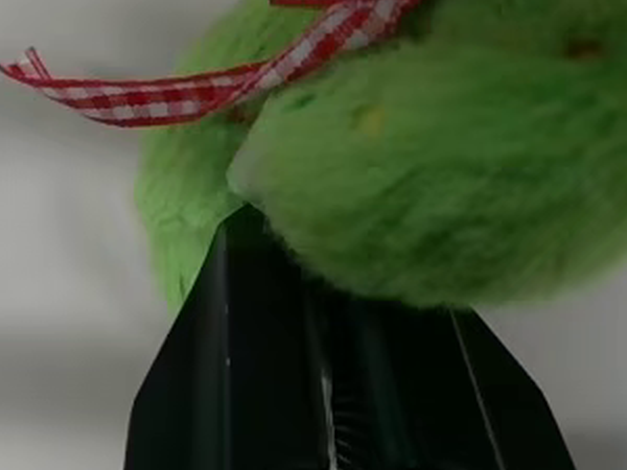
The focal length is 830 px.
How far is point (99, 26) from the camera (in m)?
0.115
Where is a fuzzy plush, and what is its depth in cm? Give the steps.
Location: (481, 159)
Endpoints: (392, 40), (545, 294)
Size in pixels = sqrt((545 - 392)**2 + (294 - 40)**2) = 297 px
Physical size ~ 2.3 cm
Distance from the camera = focal length * physical size / size in pixels = 830 * 2.3 / 297 = 6.4 cm
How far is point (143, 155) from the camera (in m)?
0.110
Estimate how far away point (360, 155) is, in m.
0.064
